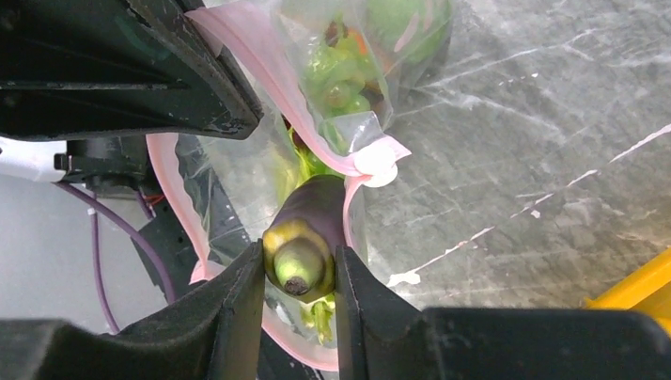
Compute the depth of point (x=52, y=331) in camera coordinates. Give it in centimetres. 3.2 centimetres.
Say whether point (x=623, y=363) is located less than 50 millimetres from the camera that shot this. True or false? true
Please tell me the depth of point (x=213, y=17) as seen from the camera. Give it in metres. It's about 0.112 metres away.
